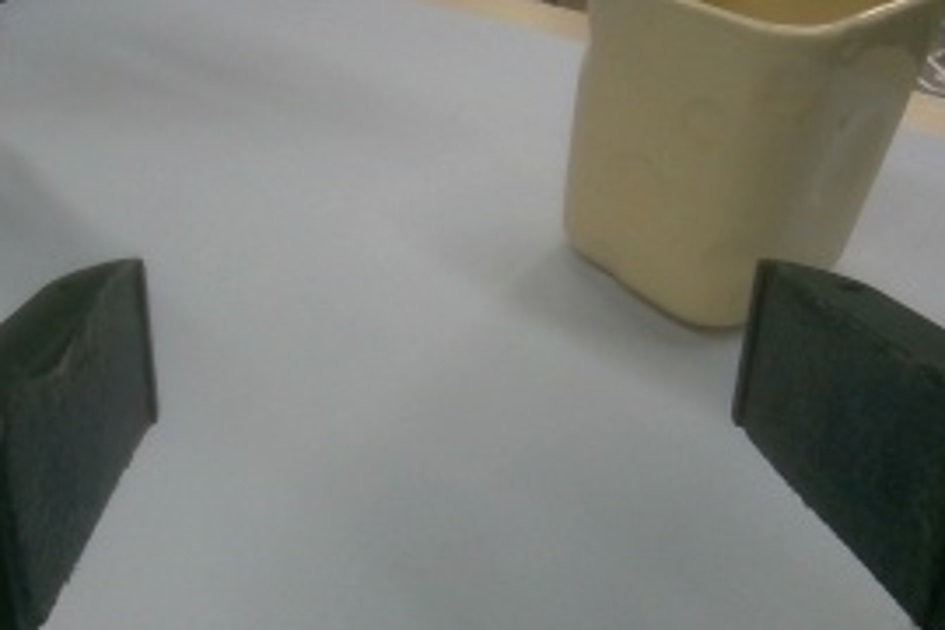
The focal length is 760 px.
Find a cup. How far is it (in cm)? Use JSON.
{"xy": [764, 29], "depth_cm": 19.6}
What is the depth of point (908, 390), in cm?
7.2
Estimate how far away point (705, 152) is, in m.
0.22
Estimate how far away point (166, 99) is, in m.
0.42
